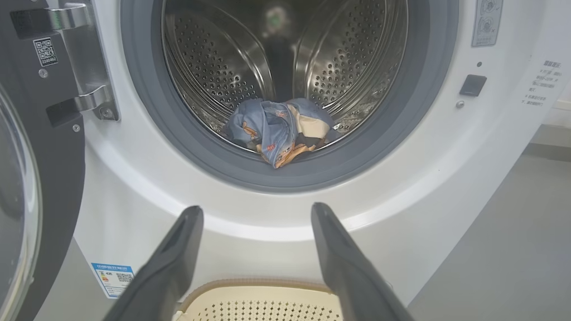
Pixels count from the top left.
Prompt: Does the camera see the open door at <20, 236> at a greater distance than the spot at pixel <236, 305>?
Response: Nope

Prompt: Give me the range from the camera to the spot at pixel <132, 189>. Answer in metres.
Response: 0.316 m

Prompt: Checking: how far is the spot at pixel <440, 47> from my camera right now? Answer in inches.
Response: 10.5 in

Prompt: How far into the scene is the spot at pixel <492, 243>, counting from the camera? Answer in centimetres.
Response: 73.6 cm

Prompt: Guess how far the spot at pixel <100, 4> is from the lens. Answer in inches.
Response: 8.7 in

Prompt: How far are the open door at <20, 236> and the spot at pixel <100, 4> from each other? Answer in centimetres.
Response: 19.8 cm

